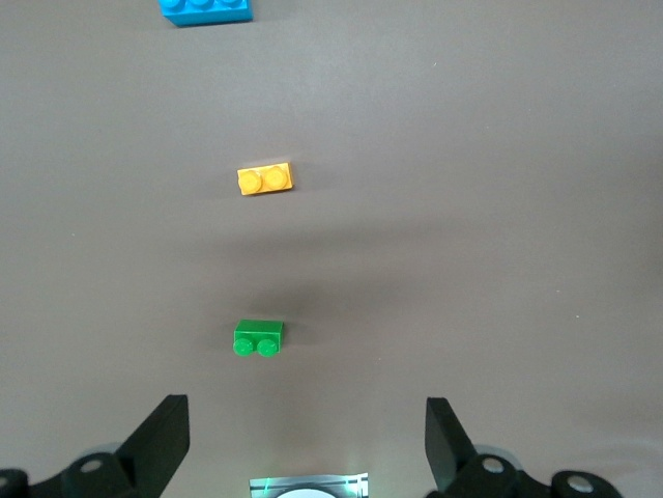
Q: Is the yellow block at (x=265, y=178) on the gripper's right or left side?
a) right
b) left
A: b) left
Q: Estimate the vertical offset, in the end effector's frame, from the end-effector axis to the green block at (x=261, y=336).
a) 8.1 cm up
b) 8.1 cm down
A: b) 8.1 cm down
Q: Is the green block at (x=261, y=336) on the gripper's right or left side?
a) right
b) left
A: b) left
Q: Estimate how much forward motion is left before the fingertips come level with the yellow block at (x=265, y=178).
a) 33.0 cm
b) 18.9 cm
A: a) 33.0 cm
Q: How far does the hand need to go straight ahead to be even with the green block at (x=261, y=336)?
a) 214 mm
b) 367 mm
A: b) 367 mm
